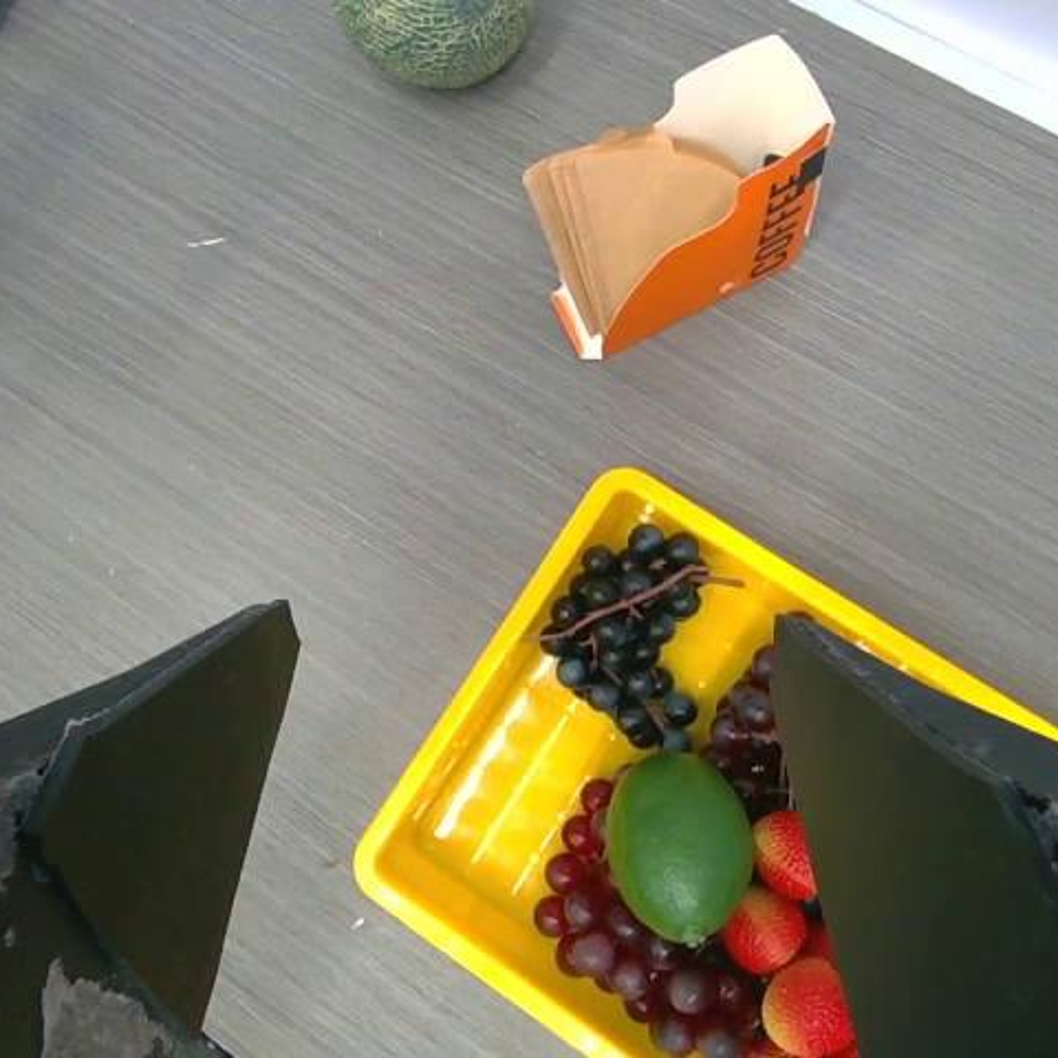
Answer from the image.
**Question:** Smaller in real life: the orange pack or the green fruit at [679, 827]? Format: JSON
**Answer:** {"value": "green fruit"}

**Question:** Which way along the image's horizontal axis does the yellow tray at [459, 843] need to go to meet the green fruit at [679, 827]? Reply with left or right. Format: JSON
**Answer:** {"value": "right"}

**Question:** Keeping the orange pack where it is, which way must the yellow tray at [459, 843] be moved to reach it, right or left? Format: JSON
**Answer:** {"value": "right"}

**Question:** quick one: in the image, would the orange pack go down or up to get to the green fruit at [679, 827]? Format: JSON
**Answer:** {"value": "down"}

